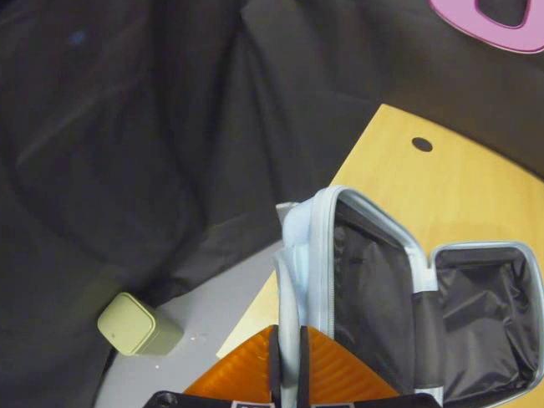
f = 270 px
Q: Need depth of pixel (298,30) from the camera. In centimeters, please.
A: About 53.9cm.
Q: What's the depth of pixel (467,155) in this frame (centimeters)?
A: About 52.4cm.
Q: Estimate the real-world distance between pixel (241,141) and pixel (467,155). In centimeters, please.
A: About 64.7cm.
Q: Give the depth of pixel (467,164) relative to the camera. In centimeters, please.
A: About 50.5cm.
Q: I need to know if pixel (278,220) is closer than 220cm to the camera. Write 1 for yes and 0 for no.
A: 1
